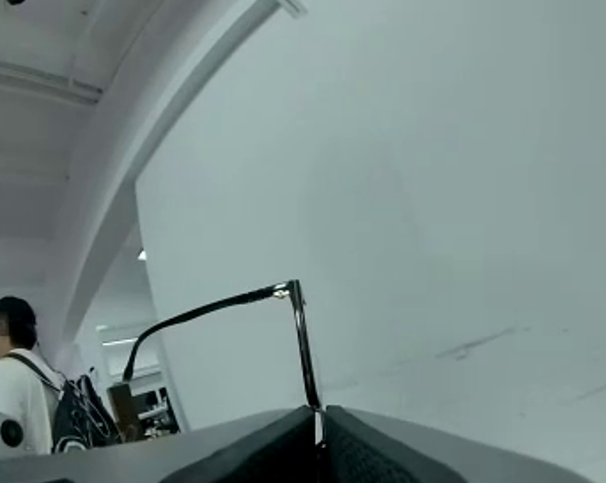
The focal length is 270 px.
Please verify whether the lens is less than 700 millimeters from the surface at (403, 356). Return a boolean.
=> True
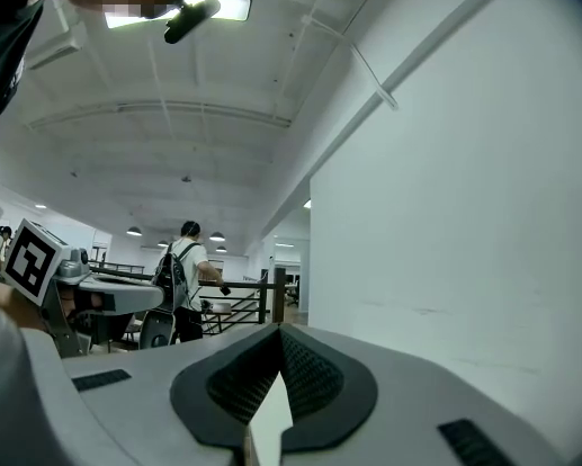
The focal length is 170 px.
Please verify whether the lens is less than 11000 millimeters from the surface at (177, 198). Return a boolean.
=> True
